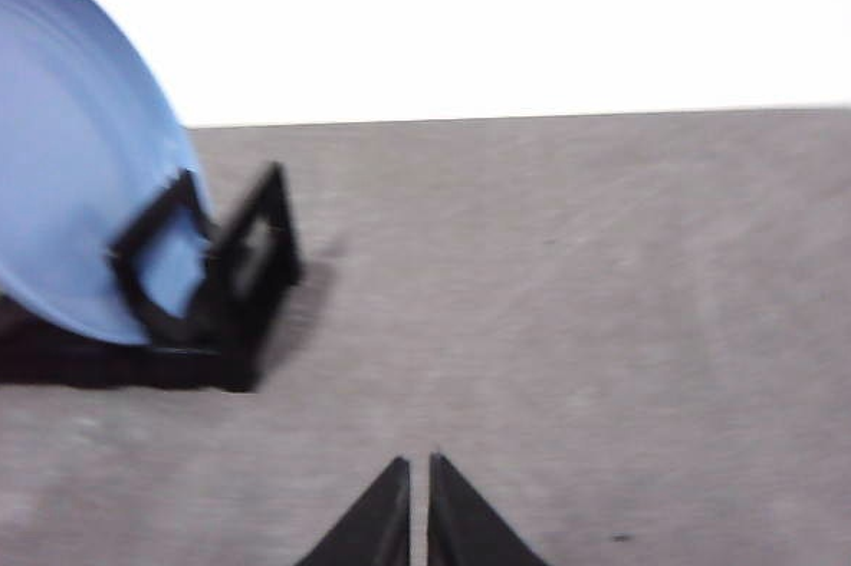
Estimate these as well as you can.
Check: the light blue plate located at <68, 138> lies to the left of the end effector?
yes
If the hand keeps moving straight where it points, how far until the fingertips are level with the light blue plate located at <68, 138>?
roughly 252 mm
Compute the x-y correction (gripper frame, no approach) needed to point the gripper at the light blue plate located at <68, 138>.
left: 184 mm; up: 38 mm
